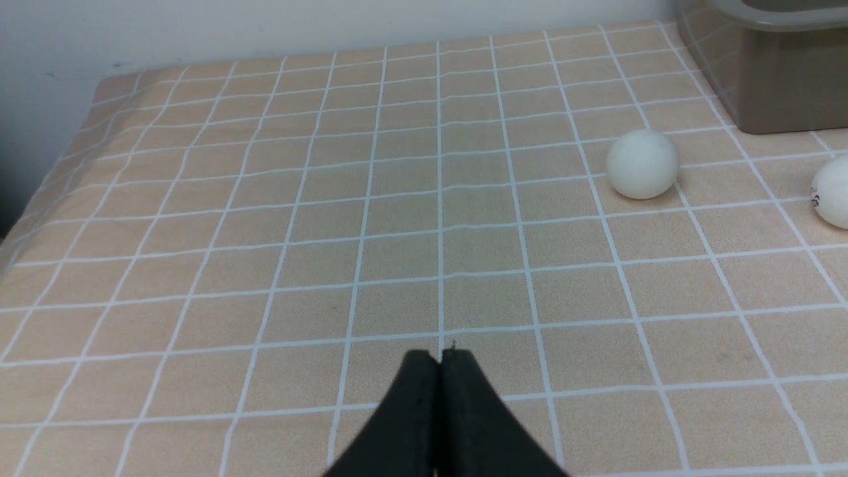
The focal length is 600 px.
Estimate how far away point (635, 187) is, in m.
0.339
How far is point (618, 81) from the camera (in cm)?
45.4
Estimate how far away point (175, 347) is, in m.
0.313
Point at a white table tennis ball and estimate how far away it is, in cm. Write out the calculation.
Location: (643, 158)
Opposite edges: (642, 130), (642, 199)
Apparent span = 199 - 130 = 69 px
Actual span ~ 3.9 cm
Distance from the camera = focal length * actual span / apparent span = 600 * 3.9 / 69 = 33.9 cm
